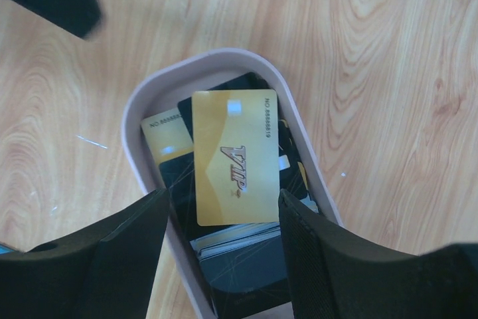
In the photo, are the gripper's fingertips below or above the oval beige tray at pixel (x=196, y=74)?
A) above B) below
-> B) below
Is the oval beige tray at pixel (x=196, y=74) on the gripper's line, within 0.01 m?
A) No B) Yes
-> A) No
